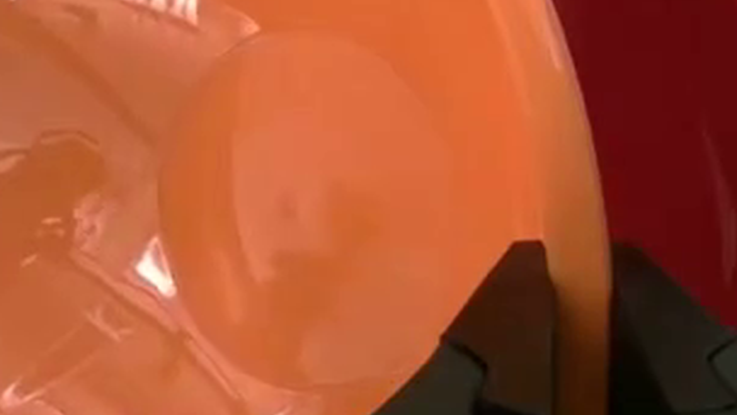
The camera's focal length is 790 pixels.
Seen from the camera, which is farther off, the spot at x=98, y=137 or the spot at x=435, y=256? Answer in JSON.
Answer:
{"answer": "spot at x=98, y=137"}
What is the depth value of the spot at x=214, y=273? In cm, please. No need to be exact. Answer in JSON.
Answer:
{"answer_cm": 19}
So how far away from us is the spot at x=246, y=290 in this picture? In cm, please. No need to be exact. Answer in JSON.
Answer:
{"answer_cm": 18}
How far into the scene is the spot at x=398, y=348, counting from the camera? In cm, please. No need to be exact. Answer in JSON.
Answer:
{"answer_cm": 17}
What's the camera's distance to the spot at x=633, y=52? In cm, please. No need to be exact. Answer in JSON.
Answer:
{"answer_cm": 19}
